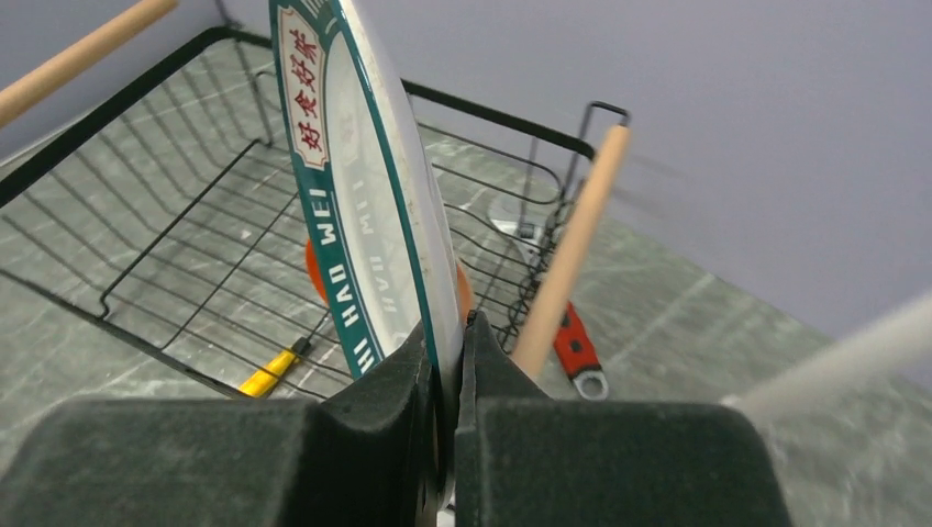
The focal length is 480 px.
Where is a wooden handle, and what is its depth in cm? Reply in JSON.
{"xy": [24, 93], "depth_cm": 37.1}
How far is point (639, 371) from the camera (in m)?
0.466
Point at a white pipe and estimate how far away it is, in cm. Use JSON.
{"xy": [891, 343], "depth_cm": 24.6}
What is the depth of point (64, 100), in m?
0.657
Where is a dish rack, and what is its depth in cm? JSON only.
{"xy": [153, 233], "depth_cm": 54.3}
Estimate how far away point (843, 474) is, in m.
0.418
